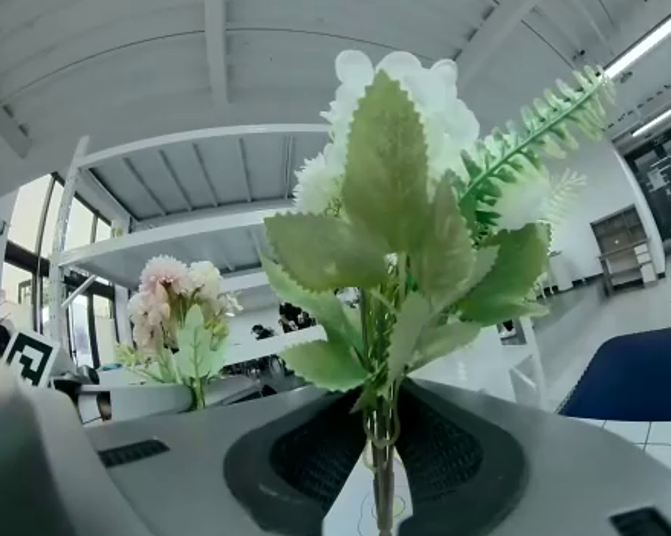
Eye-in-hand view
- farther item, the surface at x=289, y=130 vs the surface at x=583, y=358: the surface at x=583, y=358
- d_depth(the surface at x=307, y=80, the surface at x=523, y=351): 0.7 metres
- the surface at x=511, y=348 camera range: 1.1 metres
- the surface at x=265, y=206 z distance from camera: 1.5 metres
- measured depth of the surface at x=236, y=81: 1.5 metres
